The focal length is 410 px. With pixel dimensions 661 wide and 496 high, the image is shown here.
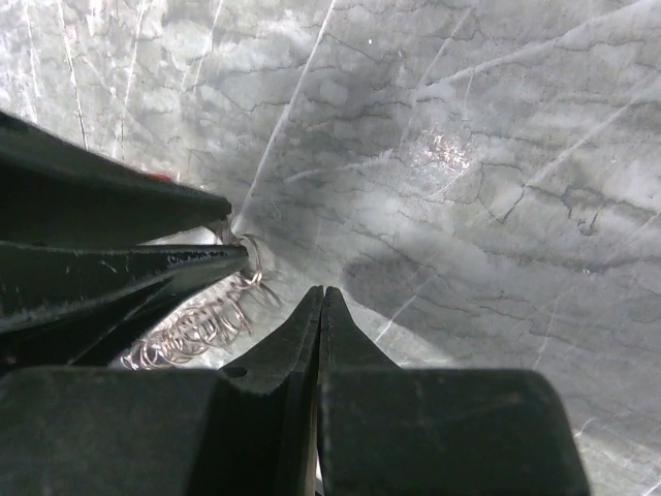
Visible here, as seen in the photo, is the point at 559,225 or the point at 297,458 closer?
the point at 297,458

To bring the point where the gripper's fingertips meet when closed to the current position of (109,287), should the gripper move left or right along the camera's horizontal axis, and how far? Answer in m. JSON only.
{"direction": "left", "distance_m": 0.056}

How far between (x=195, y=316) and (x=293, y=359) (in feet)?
0.51

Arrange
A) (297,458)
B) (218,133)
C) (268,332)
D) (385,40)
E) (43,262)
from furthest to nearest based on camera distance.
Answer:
(268,332)
(218,133)
(385,40)
(43,262)
(297,458)

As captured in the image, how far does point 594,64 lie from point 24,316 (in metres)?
0.14

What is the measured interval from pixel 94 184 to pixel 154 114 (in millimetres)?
78

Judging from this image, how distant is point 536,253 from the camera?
4.44 inches

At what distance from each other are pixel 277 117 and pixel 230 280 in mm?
88

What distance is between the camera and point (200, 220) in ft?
0.52

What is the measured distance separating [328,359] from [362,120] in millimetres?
76

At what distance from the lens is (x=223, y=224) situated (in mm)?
182

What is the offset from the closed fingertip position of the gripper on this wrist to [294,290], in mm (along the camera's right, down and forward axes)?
(-13, 1, 26)

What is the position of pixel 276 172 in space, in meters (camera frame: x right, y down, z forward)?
(-0.023, -0.028, 0.153)

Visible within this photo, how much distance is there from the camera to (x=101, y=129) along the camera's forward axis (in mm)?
208

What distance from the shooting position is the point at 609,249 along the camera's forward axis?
10.2cm

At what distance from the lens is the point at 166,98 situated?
0.17m

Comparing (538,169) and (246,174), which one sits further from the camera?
(246,174)

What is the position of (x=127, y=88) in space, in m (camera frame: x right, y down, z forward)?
(-0.095, -0.071, 0.182)

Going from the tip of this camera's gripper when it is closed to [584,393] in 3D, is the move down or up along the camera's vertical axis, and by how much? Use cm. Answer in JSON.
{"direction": "down", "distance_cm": 2.6}

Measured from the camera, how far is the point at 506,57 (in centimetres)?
9.8

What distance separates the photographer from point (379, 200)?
5.27 inches

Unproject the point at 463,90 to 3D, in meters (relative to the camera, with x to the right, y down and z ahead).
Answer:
(0.033, -0.041, 0.106)

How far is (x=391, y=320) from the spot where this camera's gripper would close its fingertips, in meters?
0.03

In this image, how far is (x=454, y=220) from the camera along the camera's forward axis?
12.2cm

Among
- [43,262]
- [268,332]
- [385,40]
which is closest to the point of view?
[43,262]

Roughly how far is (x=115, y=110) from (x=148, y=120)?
2.6cm
